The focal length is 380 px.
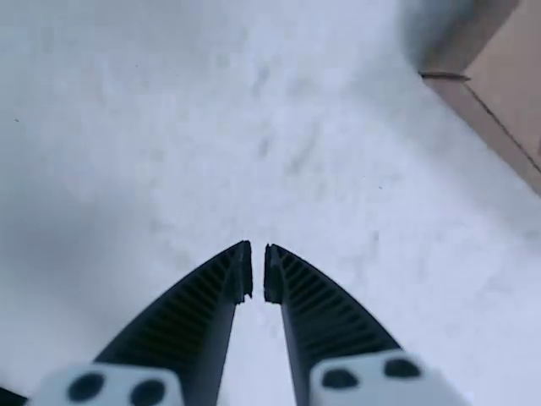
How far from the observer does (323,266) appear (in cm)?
22.1

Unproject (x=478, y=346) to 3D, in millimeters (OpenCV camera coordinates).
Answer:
(124, 89, 237)

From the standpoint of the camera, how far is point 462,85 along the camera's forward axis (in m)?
0.156

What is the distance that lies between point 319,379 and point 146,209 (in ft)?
0.527

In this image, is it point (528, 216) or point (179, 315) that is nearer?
point (179, 315)

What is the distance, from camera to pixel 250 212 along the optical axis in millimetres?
212

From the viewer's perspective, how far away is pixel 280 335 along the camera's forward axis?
0.235 m

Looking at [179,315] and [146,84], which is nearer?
[179,315]

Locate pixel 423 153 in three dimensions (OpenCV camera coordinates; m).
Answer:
(0.077, -0.026, 0.203)

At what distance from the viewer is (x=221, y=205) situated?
0.692 ft

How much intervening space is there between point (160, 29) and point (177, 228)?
0.103 m

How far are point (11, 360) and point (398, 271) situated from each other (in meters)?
0.247

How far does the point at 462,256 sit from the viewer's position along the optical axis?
220 mm

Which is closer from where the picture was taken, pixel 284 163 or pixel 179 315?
pixel 179 315

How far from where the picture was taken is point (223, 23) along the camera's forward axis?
18.5cm

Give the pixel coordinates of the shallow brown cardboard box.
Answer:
(499,94)

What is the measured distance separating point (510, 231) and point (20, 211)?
274mm

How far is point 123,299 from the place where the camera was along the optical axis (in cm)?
22.8
